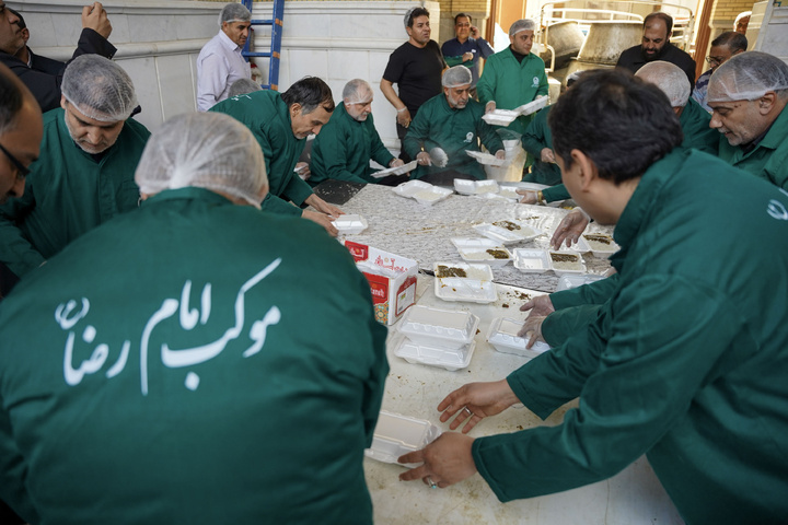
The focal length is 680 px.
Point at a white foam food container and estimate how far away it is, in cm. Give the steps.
Location: (435, 354)
Opposite edges: (394, 349), (470, 358)
Size in pixels = √((470 - 394)² + (358 - 349)²) = 77 px
Actual size ≈ 18.5 cm
Distance from the camera = focal length × actual size / size in pixels = 680 × 18.5 / 77 = 163.4 cm
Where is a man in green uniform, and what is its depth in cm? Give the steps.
Location: (287, 142)
Opposite edges: (275, 91), (304, 218)
Size in pixels = √((304 - 275)² + (218 - 91)²) = 130 px
Actual size ≈ 48.2 cm
Distance from the camera = focal length × actual size / size in pixels = 680 × 48.2 / 130 = 252.1 cm
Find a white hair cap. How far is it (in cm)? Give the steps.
Location: (204, 158)
Opposite edges: (142, 152), (264, 162)
Size in pixels = √((264 - 142)² + (162 - 152)²) = 122 px
Actual size ≈ 20.4 cm
Distance from the camera = focal length × actual size / size in pixels = 680 × 20.4 / 122 = 113.7 cm
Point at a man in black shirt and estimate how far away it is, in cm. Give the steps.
Location: (413, 71)
Opposite edges: (400, 158), (423, 8)
Size in pixels = √((423 - 400)² + (158 - 8)²) = 152 px
Actual size ≈ 97.2 cm
Distance from the camera = focal length × actual size / size in pixels = 680 × 97.2 / 152 = 434.8 cm
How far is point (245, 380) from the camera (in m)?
0.942
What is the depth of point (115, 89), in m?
1.794
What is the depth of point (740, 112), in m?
2.124
